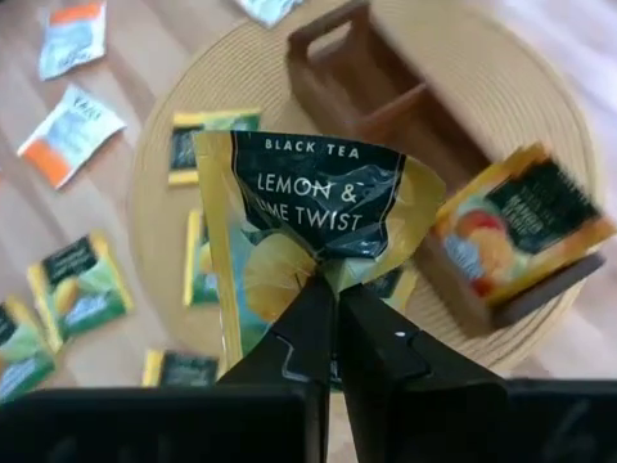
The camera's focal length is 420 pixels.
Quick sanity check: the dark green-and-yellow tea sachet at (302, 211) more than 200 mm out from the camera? no
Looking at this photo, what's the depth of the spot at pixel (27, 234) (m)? 0.34
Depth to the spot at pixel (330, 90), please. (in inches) 14
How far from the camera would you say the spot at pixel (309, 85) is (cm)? 32
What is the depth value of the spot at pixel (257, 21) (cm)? 39
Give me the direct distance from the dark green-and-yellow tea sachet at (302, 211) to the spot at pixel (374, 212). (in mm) 18
